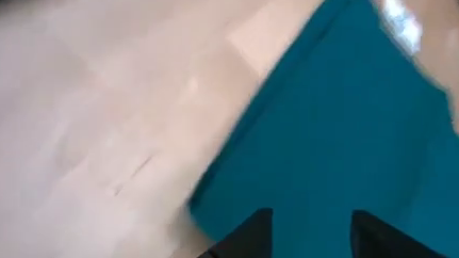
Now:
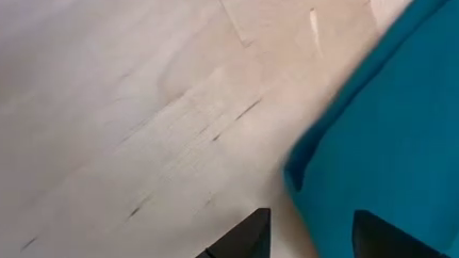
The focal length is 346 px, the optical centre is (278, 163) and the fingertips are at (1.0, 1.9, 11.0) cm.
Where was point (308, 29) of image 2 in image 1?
[189, 91]
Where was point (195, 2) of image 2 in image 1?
[80, 88]
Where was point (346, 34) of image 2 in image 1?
[228, 88]
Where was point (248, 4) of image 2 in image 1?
[128, 83]
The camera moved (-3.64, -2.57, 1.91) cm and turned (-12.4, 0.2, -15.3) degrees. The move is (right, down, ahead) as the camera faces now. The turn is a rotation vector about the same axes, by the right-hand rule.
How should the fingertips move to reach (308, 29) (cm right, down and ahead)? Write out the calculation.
Match in image 1: (189, 91)
Lens distortion: small
With the camera's turn undone = (189, 91) rotated by (12.4, -0.2, 15.3) degrees = (215, -15)
Disparity in x = 215 − 308 = -93 px
Pixels from centre = 215 − 278 = -63 px
Depth = (focal length × move right − pixels from centre × move ahead) ÷ disparity = (346 × (-3.64) − (-63) × 1.91) ÷ (-93) = (-1259.44 − (-120.33)) ÷ (-93) = -1139.11 ÷ (-93) = 12.2 cm
Right of the camera = (x − centre x) × depth ÷ focal length = (308 − 278) × 12.2 ÷ 346 = 1.1 cm
Down from the camera = (y − centre y) × depth ÷ focal length = (29 − 163) × 12.2 ÷ 346 = -4.7 cm
Offset = (right, down, depth) − fingertips = (1.1, -4.7, 12.2) − (1.0, 1.9, 11.0) = (0.1, -6.6, 1.2) cm
If I closed now, would that point be between the fingertips? no
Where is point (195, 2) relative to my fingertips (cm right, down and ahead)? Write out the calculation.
Match in image 1: (80, 88)
Lens distortion: small
With the camera's turn undone = (80, 88) rotated by (12.4, -0.2, 15.3) degrees = (100, -52)
Disparity in x = 100 − 195 = -95 px
Pixels from centre = 100 − 278 = -178 px
Depth = (focal length × move right − pixels from centre × move ahead) ÷ disparity = (346 × (-3.64) − (-178) × 1.91) ÷ (-95) = (-1259.44 − (-339.98)) ÷ (-95) = -919.46 ÷ (-95) = 9.7 cm
Right of the camera = (x − centre x) × depth ÷ focal length = (195 − 278) × 9.7 ÷ 346 = -2.3 cm
Down from the camera = (y − centre y) × depth ÷ focal length = (2 − 163) × 9.7 ÷ 346 = -4.5 cm
Offset = (right, down, depth) − fingertips = (-2.3, -4.5, 9.7) − (1.0, 1.9, 11.0) = (-3.3, -6.4, -1.3) cm
If I closed now, would that point be between the fingertips? no
